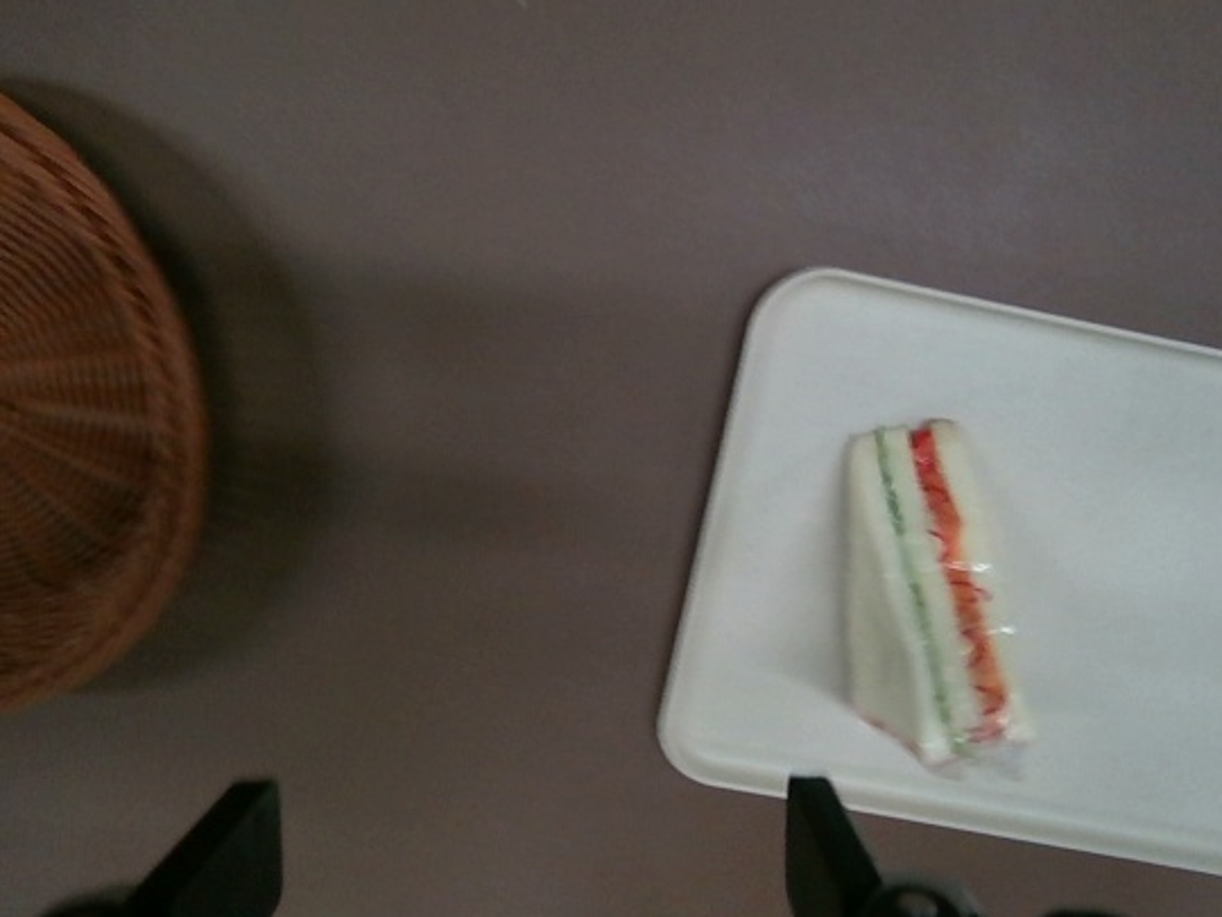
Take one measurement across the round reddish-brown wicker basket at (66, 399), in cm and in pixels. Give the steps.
Real size: about 23.2 cm
Edge pixels: (67, 148), (67, 687)
Size in the image = 687 - 148 = 539 px
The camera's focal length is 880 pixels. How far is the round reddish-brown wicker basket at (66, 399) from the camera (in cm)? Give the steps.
Distance = focal length * real size / size in the image = 880 * 23.2 / 539 = 37.9 cm
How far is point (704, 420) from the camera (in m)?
0.41
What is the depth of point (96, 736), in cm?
45.9
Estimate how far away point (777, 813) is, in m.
0.47
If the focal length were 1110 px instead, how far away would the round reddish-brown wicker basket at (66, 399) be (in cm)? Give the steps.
Distance = focal length * real size / size in the image = 1110 * 23.2 / 539 = 47.8 cm
